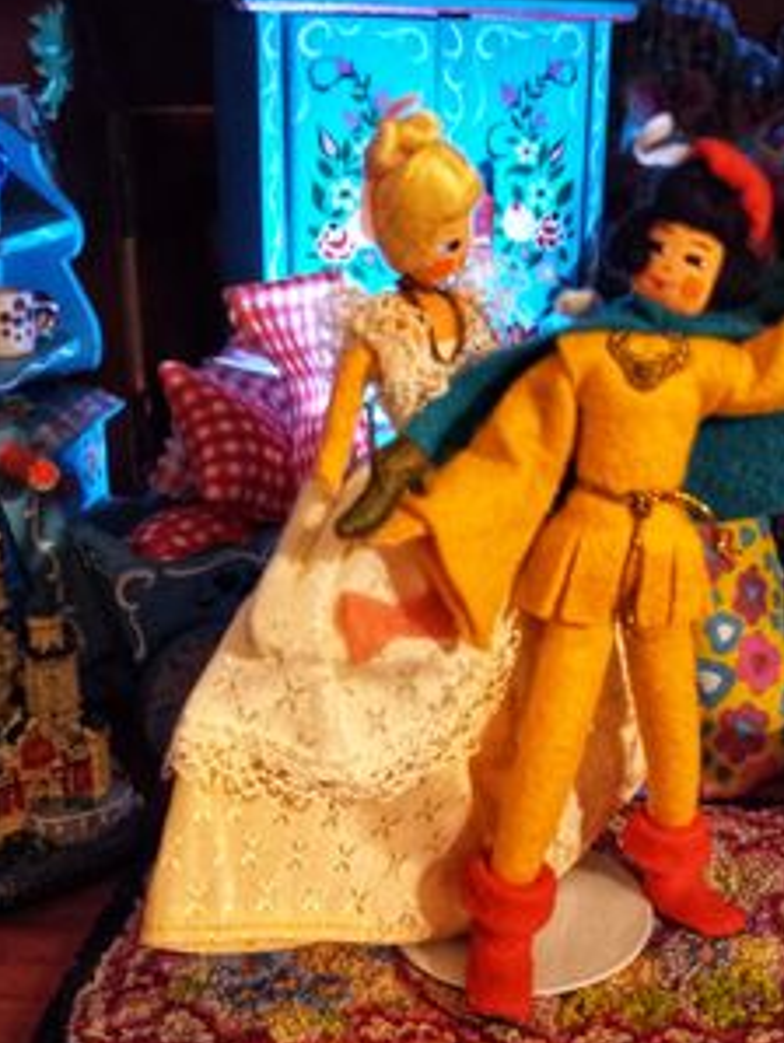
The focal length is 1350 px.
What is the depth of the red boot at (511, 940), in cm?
35.9
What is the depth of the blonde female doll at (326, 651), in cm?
40.6
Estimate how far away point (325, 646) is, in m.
0.345
